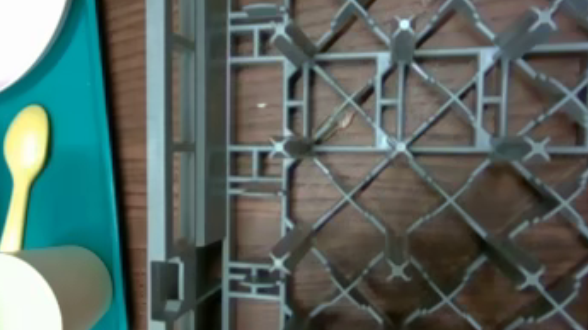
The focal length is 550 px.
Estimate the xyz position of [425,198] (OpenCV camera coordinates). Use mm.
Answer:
(73, 19, 327)

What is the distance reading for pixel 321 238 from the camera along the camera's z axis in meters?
0.338

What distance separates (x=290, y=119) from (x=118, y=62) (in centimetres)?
12.3

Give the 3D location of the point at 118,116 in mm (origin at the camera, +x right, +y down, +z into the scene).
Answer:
(-117, -32, 359)

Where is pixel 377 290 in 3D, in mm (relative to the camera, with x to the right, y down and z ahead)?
(48, 74, 332)

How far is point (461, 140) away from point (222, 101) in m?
0.135

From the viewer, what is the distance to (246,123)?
34.1 centimetres

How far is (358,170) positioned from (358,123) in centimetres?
2.8

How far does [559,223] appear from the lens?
315 millimetres

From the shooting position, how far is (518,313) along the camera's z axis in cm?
31.8

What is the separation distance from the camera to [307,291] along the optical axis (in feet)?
1.113

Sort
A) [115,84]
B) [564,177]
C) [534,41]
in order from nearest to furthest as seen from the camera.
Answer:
[534,41] < [564,177] < [115,84]

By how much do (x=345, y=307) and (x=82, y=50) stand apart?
239 mm

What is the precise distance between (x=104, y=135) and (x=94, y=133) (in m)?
0.019

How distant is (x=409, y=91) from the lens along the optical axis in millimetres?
327

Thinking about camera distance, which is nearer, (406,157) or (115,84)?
(406,157)

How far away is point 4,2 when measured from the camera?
0.367m

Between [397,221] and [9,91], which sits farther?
[9,91]

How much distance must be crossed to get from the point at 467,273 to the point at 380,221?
54mm

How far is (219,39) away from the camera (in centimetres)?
31.9

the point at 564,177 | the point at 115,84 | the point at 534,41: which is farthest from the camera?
the point at 115,84

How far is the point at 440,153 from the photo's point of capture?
12.78 inches

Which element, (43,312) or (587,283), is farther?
(587,283)
